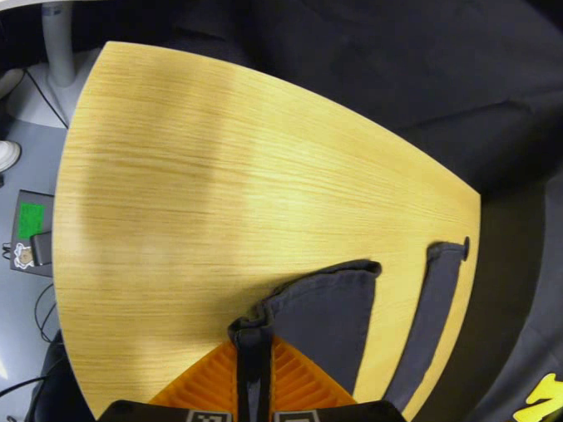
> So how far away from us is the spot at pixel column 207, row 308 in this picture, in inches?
About 5.9 inches.
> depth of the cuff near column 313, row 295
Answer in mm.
About 193 millimeters.
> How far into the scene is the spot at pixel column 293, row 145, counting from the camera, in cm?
About 19.0 centimeters.
